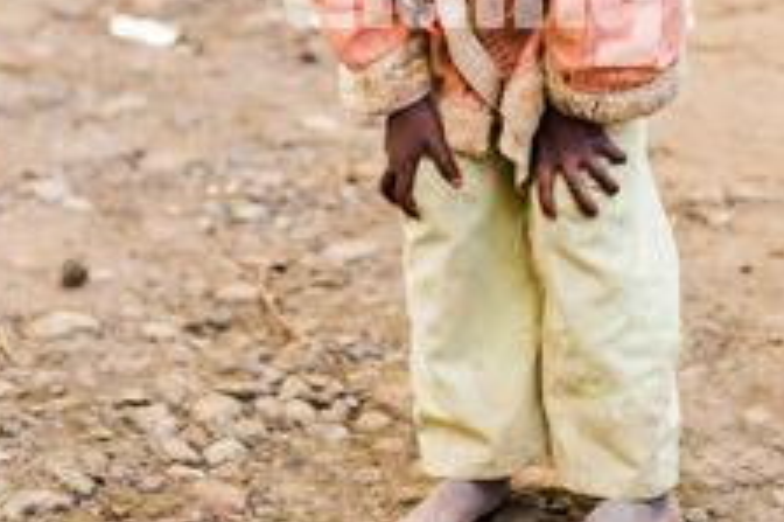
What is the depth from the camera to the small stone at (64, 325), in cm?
303.9
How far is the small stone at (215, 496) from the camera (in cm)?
261.7
